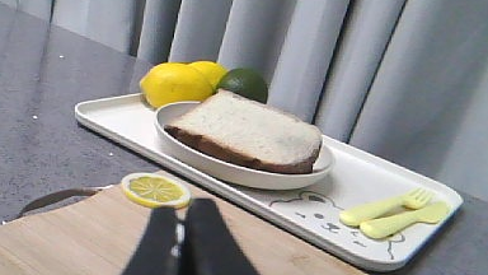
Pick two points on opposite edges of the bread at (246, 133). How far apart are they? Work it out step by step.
True size: about 13.8 cm
Opposite edges: (187, 112), (316, 158)
Size in the image = sqrt((316 - 187)^2 + (158 - 112)^2) = 137 px
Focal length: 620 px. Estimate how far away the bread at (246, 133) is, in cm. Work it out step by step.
Distance from the camera = focal length * true size / size in the image = 620 * 13.8 / 137 = 62.5 cm
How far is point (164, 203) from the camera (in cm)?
49.6
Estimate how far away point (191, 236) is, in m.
0.097
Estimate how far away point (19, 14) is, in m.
1.157
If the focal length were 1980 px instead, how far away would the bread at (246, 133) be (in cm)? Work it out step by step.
Distance from the camera = focal length * true size / size in the image = 1980 * 13.8 / 137 = 199.4 cm
